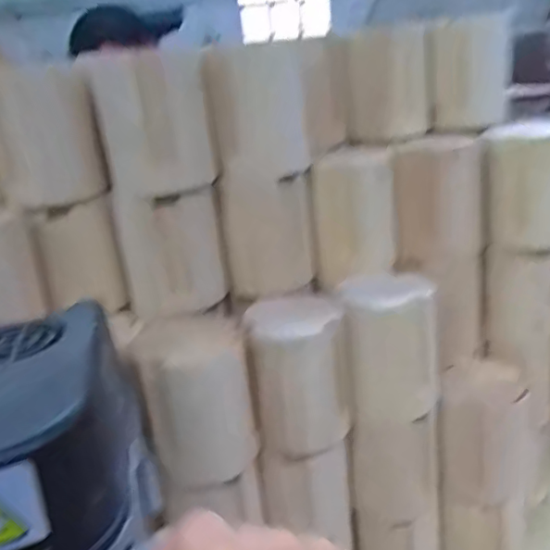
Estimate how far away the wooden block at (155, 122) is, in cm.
45.0
